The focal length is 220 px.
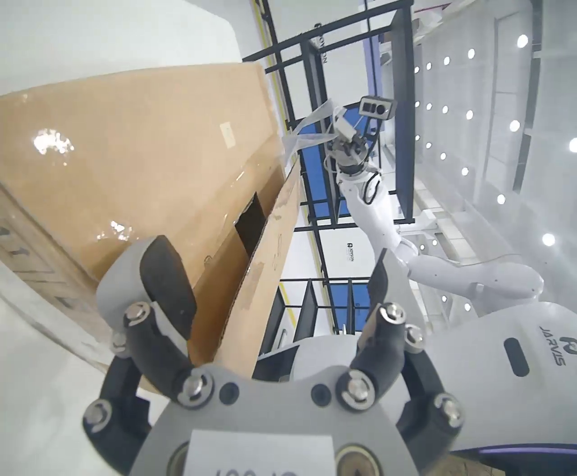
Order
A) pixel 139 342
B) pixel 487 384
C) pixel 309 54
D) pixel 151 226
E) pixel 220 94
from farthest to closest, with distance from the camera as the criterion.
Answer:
pixel 309 54, pixel 487 384, pixel 220 94, pixel 151 226, pixel 139 342

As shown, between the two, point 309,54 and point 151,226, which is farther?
point 309,54

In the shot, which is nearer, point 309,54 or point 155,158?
point 155,158

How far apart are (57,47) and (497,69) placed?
247.67 inches

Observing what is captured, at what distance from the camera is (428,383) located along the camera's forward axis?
0.214 feet

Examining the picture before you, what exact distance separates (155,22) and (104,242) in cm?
41.9

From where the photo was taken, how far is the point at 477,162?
4437 mm

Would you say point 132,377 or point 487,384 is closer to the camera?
point 132,377

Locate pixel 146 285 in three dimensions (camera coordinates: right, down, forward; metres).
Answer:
(-0.048, 0.016, 0.078)

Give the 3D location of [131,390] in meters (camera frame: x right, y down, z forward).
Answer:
(-0.049, 0.051, 0.070)

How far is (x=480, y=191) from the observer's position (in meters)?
4.482

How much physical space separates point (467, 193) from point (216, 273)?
256.03 inches

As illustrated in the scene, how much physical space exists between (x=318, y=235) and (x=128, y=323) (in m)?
3.443

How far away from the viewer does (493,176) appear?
4239 millimetres

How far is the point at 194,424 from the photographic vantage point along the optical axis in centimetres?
5.2

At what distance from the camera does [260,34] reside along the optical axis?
2215 millimetres

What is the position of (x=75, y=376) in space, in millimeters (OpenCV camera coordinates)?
(-205, 138, 203)

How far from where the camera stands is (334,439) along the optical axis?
48mm

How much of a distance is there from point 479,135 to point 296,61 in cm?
545.9

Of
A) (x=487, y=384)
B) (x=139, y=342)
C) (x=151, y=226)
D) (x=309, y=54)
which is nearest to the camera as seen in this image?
(x=139, y=342)

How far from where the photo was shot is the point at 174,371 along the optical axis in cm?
6.2

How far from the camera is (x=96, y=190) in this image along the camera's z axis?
0.271 ft

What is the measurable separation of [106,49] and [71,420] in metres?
0.414
